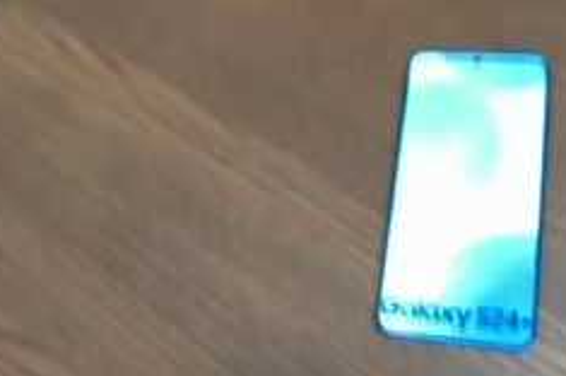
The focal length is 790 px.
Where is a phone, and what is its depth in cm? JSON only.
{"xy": [458, 297], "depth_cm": 38.2}
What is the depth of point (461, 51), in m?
0.435
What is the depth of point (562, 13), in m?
0.436
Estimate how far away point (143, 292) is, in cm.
43.6
